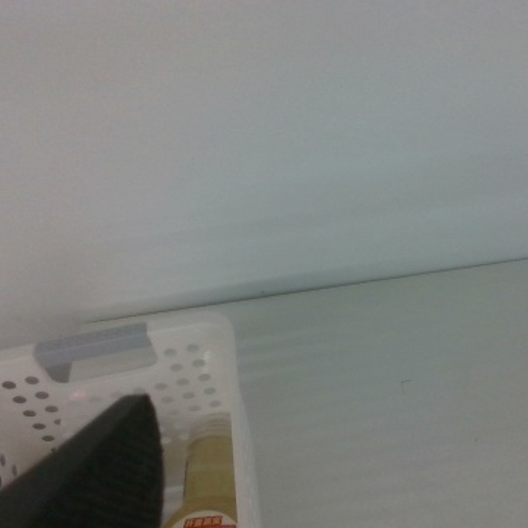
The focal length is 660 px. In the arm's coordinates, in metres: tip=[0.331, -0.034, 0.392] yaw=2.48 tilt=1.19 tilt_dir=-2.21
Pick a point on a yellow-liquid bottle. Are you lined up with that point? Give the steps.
Yellow-liquid bottle: pixel (210, 470)
Where the gripper would land, going straight down: below the image
Gap right in the image ≈ -0.134 m
Gap up in the image ≈ 0.181 m
Image right, in the arm's axes = (cos(yaw), sin(yaw)) = (cos(2.48), sin(2.48)) = (-0.789, 0.614)
Image up, in the arm's axes = (-sin(yaw), cos(yaw)) = (-0.614, -0.789)
Move = gap right · image right + gap up · image up = -0.134 · (-0.789, 0.614) + 0.181 · (-0.614, -0.789) = (-0.005, -0.225) m
Goal = tip + move = (0.331, -0.034) + (-0.005, -0.225) = (0.326, -0.259) m
Length of the move = √((-0.005)² + (-0.225)²) = 0.225 m
Lined up (within 0.02 m)? 0.225 ≥ 0.02, so no
